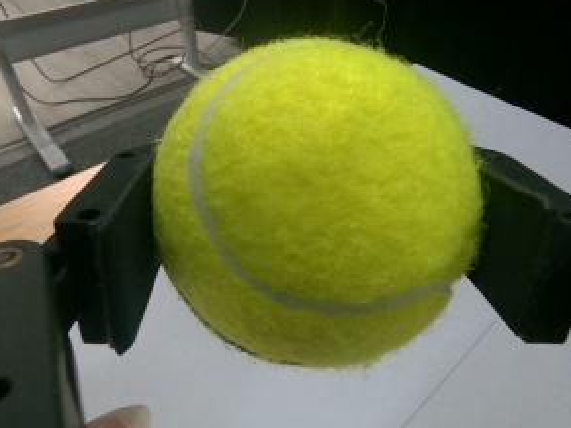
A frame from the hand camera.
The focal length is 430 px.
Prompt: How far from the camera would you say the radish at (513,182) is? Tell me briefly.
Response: I don't see any radish in this image.

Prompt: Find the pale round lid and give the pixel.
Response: I'd need a view that shows the pale round lid, and this one doesn't.

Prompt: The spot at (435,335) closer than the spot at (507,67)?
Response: yes

